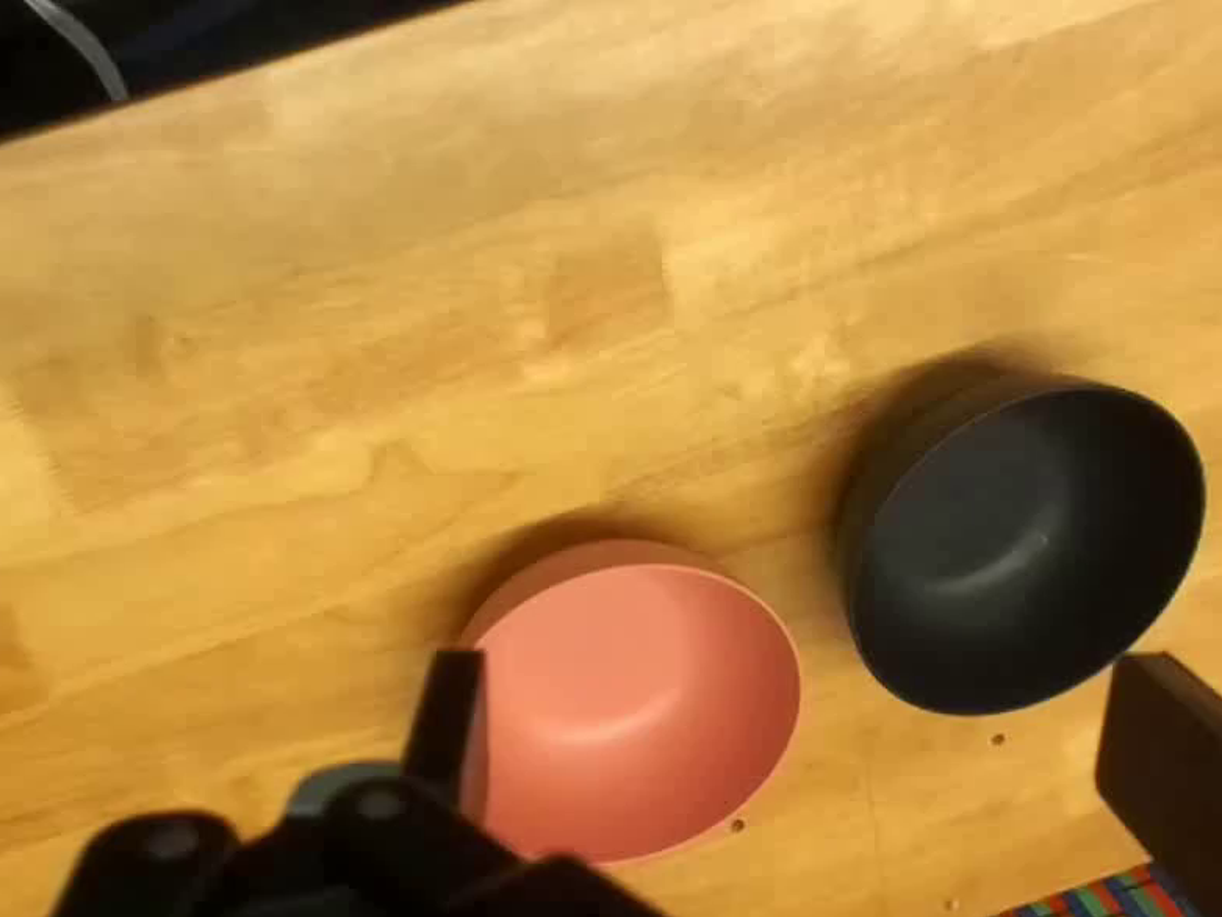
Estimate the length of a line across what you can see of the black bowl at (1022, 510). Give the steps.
Real size ≈ 17.2 cm
Edge pixels: (839, 523), (1186, 568)
Size in pixels = √((1186 - 839)² + (568 - 523)²) = 350 px
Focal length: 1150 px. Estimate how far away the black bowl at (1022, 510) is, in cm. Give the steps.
Distance = focal length · real size / size in pixels = 1150 · 17.2 / 350 = 56.5 cm
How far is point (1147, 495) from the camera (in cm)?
54.6
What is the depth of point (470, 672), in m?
0.148
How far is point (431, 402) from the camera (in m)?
0.496
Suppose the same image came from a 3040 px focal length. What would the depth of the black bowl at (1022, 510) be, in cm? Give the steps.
Distance = focal length · real size / size in pixels = 3040 · 17.2 / 350 = 149.4 cm
